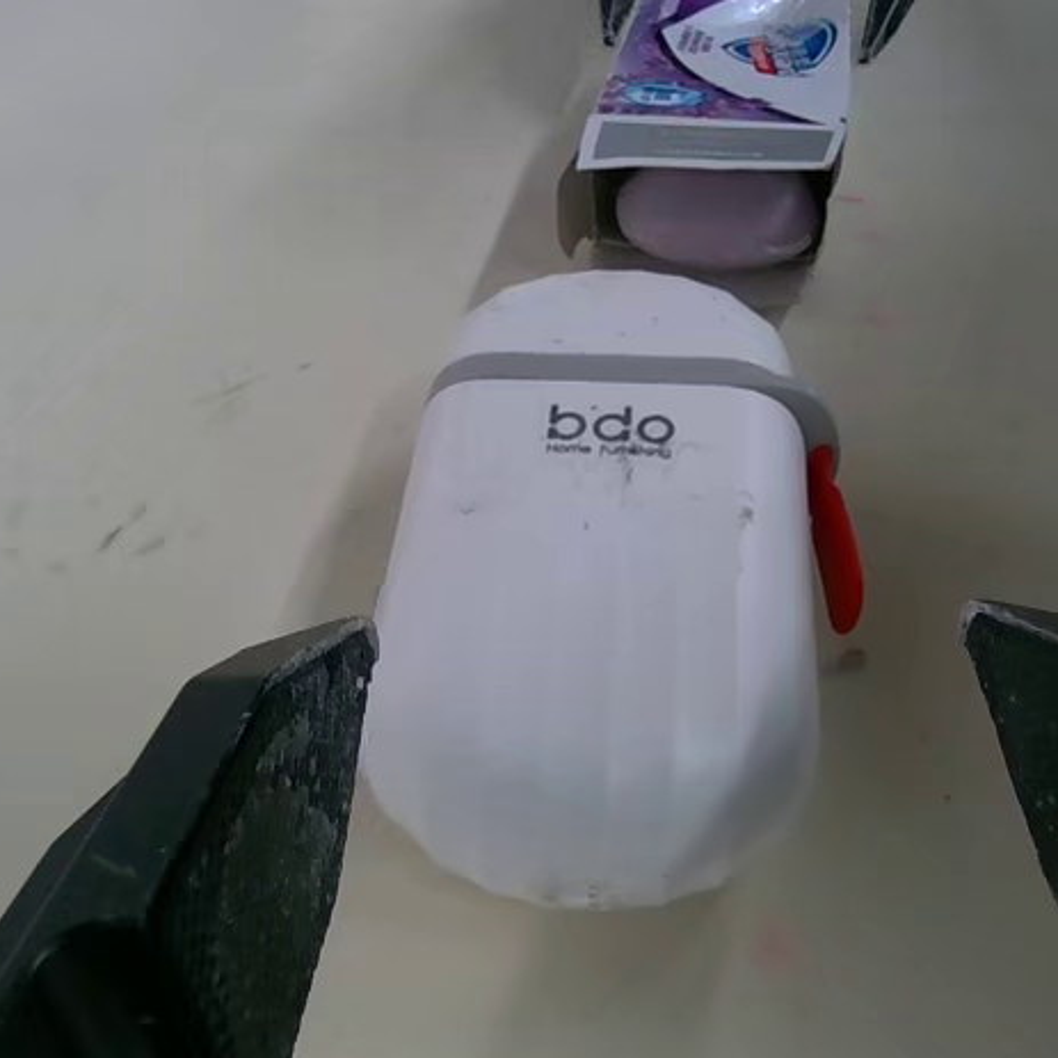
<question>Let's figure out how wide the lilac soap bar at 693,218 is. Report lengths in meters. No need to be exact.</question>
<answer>0.02 meters</answer>
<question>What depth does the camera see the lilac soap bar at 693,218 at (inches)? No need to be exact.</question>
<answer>8 inches</answer>
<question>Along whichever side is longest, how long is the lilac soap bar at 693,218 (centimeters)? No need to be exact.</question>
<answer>5 centimeters</answer>
